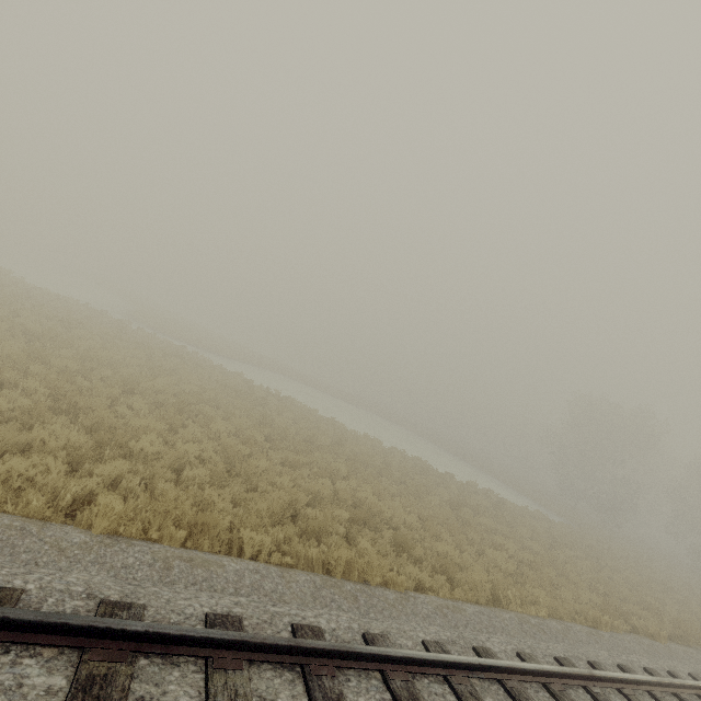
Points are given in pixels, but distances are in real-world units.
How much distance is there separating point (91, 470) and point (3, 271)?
919 inches

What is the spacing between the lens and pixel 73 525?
5.21 metres

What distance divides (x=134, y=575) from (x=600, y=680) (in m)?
7.95

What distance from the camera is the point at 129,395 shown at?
11.4 meters

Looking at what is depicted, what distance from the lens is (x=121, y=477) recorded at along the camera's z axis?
258 inches

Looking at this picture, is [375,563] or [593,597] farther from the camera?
[593,597]

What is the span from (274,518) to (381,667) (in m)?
4.01

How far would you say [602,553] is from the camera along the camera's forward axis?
2094 centimetres

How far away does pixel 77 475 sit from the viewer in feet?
20.4

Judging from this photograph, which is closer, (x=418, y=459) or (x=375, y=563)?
(x=375, y=563)

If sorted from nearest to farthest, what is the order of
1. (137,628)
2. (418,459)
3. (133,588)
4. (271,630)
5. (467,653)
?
(137,628) → (133,588) → (271,630) → (467,653) → (418,459)

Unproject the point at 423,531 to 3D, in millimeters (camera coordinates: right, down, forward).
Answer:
(2234, 5560, 10750)

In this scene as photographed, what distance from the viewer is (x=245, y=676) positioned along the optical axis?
135 inches

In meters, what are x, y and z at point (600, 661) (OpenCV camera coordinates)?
(5.13, 6.37, 7.19)

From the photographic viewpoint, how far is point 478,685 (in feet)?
15.9

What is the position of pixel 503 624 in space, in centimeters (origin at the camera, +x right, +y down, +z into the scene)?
(311, 558, 713)

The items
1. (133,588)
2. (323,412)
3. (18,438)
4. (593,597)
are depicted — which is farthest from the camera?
(323,412)

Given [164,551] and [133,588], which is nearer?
[133,588]

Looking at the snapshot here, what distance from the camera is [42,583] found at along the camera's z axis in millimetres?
3475

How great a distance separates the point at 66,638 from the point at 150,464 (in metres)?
5.06

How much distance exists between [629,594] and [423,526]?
32.5ft
